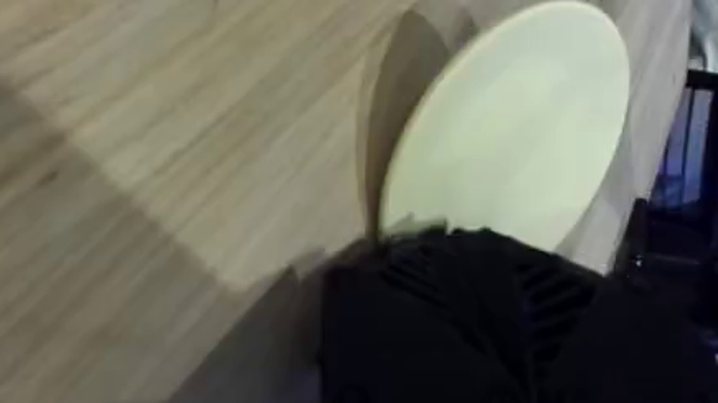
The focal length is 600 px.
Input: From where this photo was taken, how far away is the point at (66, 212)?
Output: Approx. 3.9 inches.
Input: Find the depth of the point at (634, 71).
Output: Approx. 22.4 inches.
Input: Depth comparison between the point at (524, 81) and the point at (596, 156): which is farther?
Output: The point at (596, 156).
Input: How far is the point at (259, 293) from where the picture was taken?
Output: Approx. 5.8 inches.
